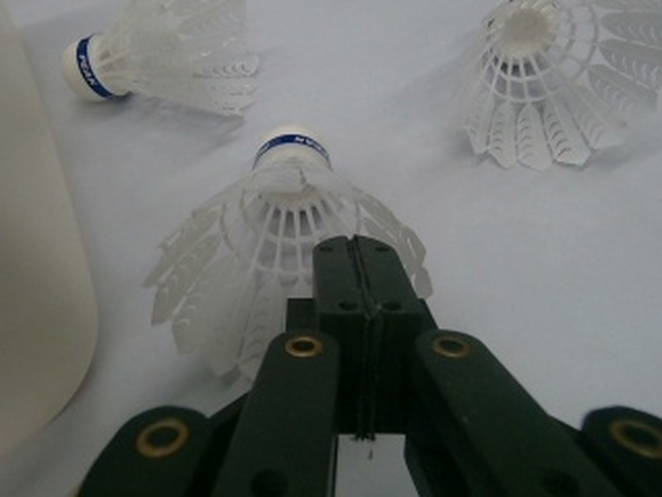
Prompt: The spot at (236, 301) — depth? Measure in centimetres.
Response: 12 cm

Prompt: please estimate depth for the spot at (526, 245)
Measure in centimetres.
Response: 15 cm

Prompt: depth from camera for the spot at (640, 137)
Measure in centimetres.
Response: 17 cm

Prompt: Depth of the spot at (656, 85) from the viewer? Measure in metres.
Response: 0.15 m

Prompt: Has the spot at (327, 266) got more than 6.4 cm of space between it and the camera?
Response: Yes

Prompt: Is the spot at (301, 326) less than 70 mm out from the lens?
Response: No

